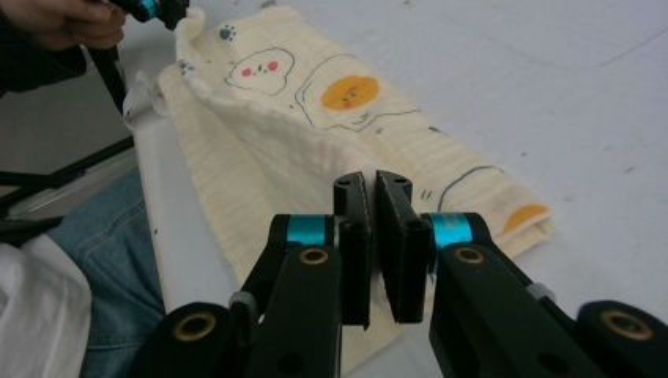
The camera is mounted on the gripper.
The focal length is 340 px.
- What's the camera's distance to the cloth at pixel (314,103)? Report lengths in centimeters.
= 24.0
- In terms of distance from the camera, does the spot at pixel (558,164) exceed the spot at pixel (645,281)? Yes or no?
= yes
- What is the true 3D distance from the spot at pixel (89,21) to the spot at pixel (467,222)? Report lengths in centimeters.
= 36.1
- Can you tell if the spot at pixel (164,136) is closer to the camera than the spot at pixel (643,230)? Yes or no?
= no
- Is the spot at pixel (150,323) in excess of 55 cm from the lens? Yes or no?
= no
